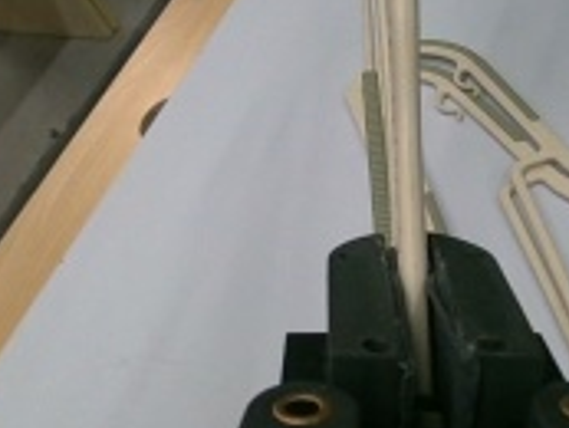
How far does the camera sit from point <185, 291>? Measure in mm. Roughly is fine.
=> It's about 443 mm away.
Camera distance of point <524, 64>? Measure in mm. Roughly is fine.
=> Somewhere near 441 mm.
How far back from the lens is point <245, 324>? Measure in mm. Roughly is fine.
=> Point <245, 324> sits about 411 mm away.
